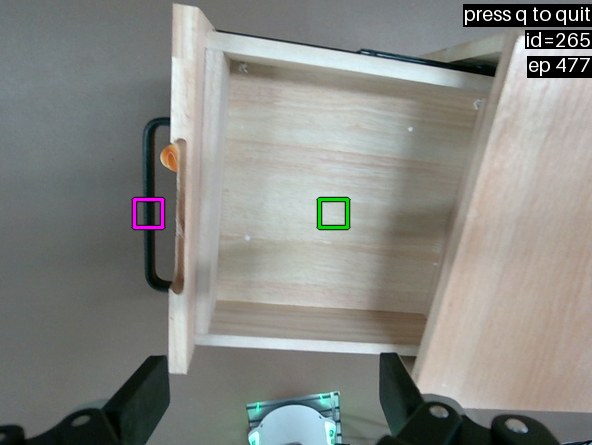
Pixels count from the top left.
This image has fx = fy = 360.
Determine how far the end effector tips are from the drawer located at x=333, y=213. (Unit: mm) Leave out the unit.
257
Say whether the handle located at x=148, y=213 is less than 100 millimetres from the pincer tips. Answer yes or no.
no
